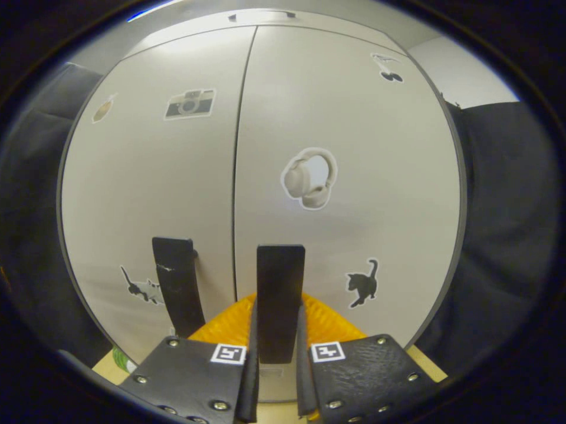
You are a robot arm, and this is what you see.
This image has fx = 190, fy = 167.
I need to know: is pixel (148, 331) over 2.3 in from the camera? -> yes
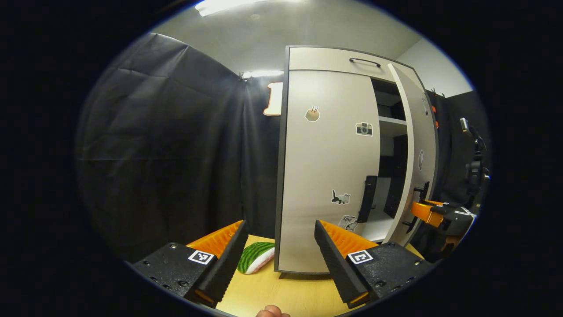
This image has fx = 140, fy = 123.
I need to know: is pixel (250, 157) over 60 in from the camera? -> no
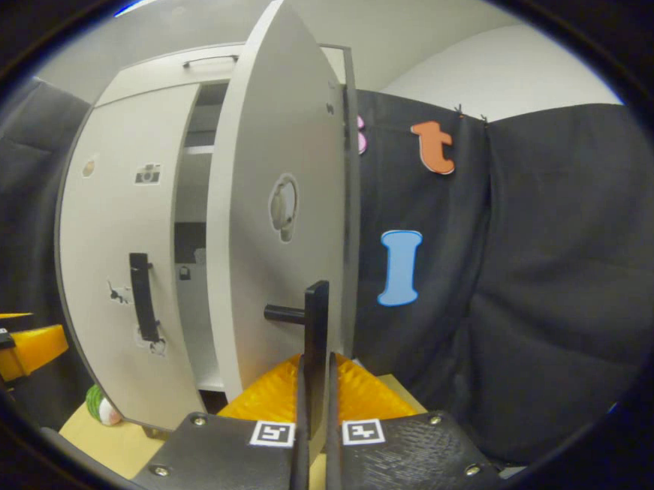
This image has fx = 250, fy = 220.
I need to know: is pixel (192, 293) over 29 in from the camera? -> no
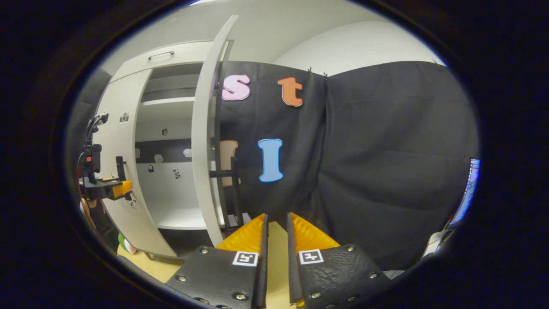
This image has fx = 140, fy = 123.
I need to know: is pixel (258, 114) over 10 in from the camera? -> yes
